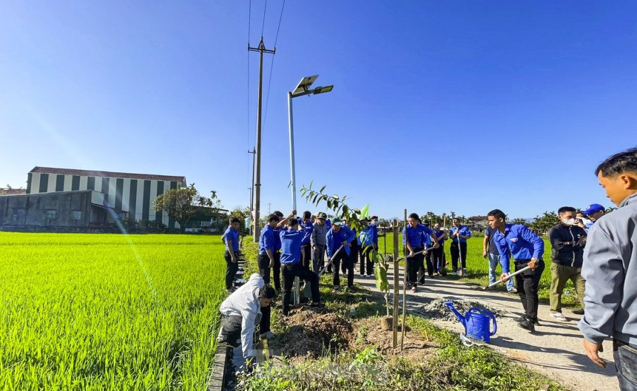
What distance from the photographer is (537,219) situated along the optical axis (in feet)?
65.8

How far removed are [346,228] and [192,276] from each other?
366cm

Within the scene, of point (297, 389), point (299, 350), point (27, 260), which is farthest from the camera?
point (27, 260)

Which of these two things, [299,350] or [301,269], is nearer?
[299,350]

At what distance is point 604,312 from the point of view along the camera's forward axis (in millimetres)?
1342

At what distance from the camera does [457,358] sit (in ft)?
8.82

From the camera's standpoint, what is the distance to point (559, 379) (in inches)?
102

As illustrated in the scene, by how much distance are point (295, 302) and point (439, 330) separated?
2374 millimetres

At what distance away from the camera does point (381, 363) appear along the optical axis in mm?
2537

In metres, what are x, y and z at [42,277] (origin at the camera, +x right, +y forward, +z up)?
(-5.71, 6.11, -1.71)

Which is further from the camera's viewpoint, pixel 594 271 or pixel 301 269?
pixel 301 269

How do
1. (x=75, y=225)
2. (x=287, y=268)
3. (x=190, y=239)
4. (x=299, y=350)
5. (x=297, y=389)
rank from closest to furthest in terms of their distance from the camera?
(x=297, y=389)
(x=299, y=350)
(x=287, y=268)
(x=190, y=239)
(x=75, y=225)

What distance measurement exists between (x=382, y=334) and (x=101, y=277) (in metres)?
5.91

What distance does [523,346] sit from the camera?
339cm

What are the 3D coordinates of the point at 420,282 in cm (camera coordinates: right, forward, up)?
(237, 687, -203)

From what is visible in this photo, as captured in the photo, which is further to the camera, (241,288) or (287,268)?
(287,268)

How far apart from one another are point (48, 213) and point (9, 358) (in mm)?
37188

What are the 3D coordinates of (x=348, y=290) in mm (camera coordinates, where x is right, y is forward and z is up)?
(617, 6004, -1940)

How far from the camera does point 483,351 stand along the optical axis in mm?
2832

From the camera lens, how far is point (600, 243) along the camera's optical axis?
1.38 metres

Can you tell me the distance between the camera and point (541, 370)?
279cm

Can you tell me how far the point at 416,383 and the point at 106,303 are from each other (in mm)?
4159

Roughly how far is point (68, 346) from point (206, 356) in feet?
4.07
